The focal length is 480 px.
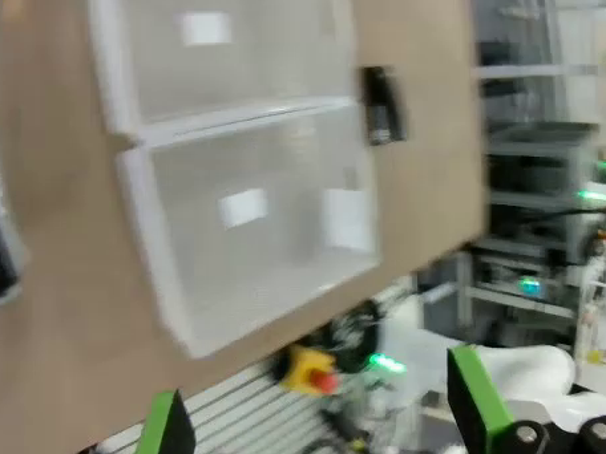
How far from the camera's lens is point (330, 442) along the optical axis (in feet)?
3.046

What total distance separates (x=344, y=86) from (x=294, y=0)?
0.133m

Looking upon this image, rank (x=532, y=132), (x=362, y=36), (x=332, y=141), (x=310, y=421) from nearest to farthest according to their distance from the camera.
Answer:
(x=332, y=141), (x=362, y=36), (x=310, y=421), (x=532, y=132)

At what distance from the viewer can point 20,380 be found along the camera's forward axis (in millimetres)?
395

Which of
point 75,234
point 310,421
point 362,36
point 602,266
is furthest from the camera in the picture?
point 602,266

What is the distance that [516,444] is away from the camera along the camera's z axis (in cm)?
9.1

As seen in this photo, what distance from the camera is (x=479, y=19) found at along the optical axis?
2.733 m

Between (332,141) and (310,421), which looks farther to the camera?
(310,421)

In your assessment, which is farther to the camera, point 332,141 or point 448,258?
point 448,258

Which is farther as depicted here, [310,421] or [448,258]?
[448,258]

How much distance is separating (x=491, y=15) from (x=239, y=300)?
3037 mm

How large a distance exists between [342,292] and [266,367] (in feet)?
0.668

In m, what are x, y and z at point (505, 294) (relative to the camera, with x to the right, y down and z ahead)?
(1.155, 0.377, 2.570)

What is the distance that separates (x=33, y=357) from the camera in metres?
0.404

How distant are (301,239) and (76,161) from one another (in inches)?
12.21

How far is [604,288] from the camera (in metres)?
2.165

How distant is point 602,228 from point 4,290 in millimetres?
2699

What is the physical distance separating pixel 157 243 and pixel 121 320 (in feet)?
0.378

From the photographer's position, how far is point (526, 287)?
102.38 inches

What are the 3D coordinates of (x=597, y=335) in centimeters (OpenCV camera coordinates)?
(157.1, 56.6, 219.8)

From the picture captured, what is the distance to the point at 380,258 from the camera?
75.8 centimetres

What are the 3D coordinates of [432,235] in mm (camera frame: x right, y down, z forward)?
(236, 15, 859)

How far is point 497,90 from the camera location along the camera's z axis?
2.432 meters
